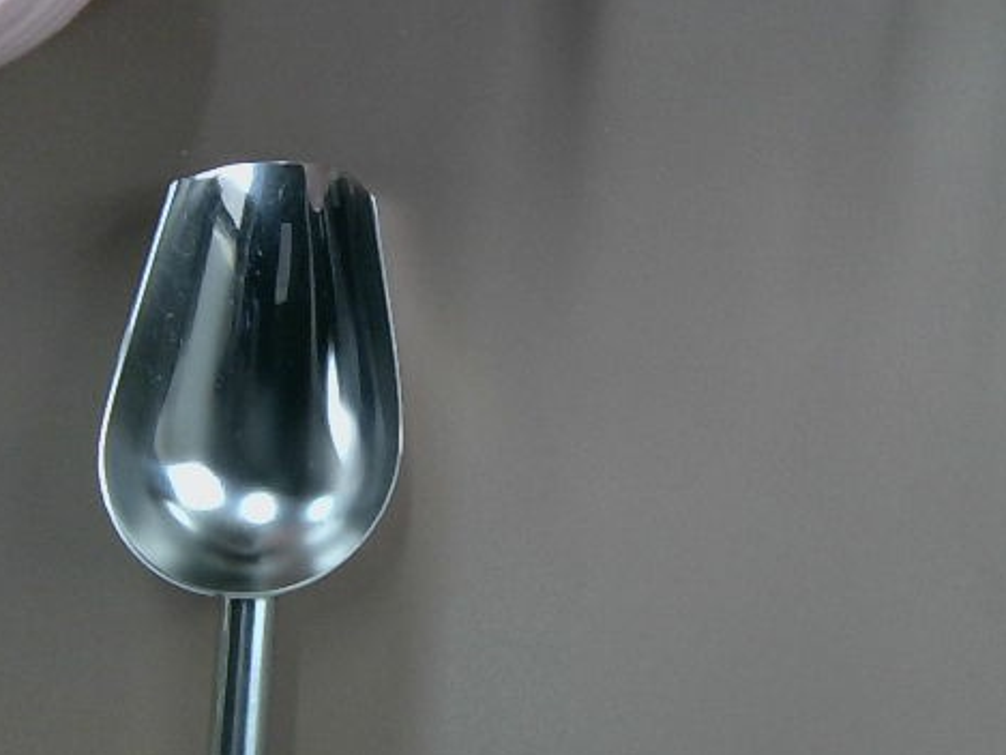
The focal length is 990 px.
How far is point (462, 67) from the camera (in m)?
0.345
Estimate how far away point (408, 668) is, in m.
0.357
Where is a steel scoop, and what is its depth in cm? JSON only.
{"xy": [252, 400], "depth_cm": 32.2}
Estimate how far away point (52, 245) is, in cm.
34.7
